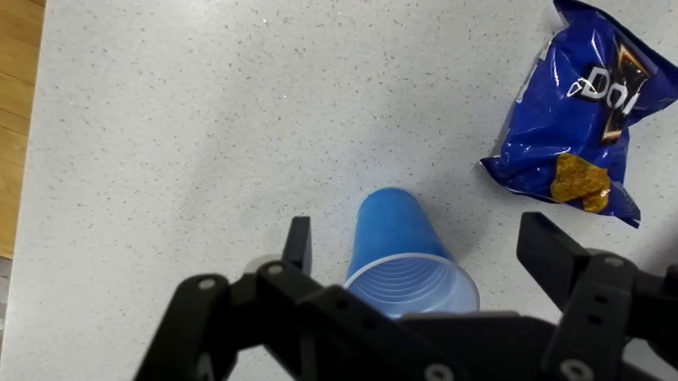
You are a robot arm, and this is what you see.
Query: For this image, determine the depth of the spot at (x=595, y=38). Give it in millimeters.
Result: 254 mm.
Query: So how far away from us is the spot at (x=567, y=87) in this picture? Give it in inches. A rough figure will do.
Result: 11 in.
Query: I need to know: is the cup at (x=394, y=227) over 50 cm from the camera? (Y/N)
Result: N.
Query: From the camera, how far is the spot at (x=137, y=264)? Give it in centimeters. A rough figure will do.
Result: 38 cm.
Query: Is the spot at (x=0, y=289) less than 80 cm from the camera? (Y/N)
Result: N.
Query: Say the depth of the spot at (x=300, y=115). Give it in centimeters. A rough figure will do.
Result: 31 cm.
